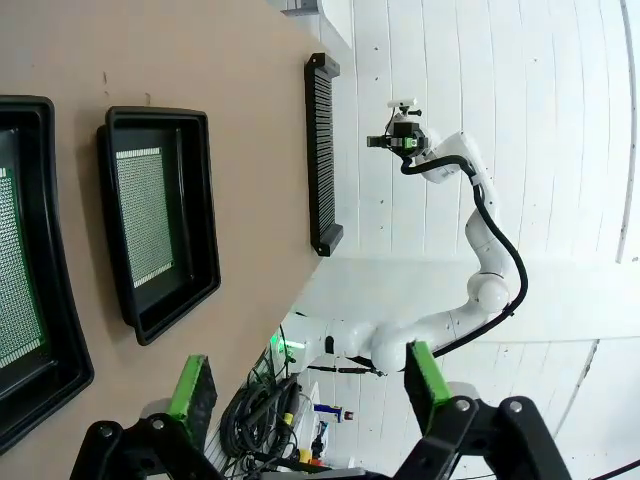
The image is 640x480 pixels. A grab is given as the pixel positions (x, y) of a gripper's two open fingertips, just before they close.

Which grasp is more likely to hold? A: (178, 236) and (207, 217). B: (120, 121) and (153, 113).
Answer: A

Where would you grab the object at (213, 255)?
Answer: [[90, 287], [135, 257]]

